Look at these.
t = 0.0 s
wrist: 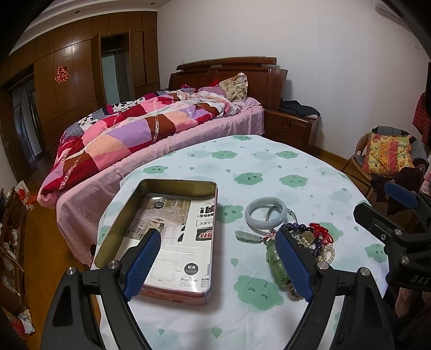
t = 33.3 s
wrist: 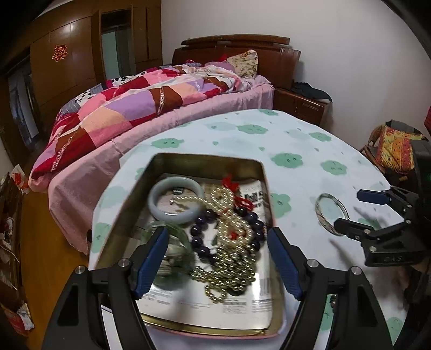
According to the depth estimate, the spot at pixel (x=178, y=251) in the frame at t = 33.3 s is 14 centimeters from the camera.
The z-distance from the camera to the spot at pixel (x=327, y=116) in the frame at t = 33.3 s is 140 centimeters.
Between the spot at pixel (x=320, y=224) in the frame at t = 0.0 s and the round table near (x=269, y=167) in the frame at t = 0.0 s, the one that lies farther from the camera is the round table near (x=269, y=167) in the frame at t = 0.0 s.
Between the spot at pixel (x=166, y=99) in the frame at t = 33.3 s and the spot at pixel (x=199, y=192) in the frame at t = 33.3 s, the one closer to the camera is the spot at pixel (x=199, y=192) in the frame at t = 33.3 s.
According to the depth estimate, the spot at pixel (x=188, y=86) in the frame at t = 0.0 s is 217 centimeters from the camera.
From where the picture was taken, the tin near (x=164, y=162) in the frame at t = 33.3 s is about 23 centimeters away.
